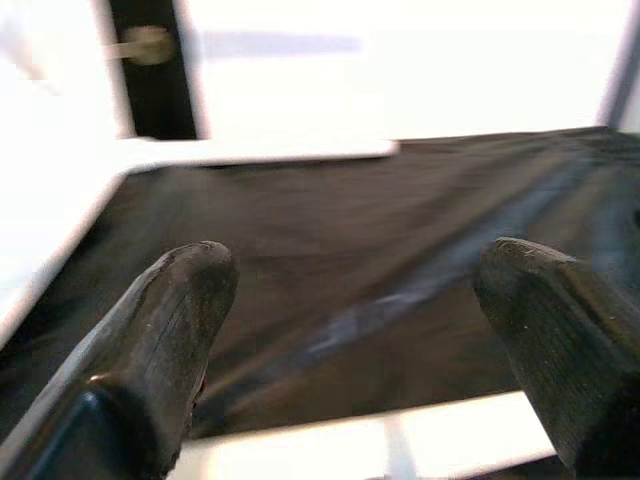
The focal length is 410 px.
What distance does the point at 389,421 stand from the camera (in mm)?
211

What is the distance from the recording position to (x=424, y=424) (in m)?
0.21

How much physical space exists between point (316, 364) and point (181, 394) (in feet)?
0.64

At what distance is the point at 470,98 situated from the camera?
0.75 meters

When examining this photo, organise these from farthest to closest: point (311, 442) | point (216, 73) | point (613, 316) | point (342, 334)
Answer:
1. point (216, 73)
2. point (342, 334)
3. point (311, 442)
4. point (613, 316)

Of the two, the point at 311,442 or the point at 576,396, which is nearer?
the point at 576,396

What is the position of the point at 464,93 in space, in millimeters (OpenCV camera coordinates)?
(255, -265, 741)

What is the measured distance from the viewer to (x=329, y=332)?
0.928 ft

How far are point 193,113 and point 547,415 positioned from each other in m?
0.72

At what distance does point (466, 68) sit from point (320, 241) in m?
0.54

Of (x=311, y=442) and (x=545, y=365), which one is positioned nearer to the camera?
(x=545, y=365)

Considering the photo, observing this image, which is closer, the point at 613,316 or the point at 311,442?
the point at 613,316

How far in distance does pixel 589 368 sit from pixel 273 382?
0.21 metres

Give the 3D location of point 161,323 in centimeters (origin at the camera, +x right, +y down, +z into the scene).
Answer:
(-2.6, 1.4, 6.5)

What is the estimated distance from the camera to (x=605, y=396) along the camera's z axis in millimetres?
61

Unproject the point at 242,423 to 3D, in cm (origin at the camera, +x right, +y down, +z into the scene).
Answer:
(-4.4, 10.0, 21.8)

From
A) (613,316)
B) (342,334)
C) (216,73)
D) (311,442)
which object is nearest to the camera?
(613,316)

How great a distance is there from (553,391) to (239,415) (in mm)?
188

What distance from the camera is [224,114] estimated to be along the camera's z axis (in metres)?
0.70

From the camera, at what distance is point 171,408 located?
0.07m

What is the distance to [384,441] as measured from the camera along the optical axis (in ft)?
0.66

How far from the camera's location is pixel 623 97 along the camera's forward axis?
813 mm

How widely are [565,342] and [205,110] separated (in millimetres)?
716
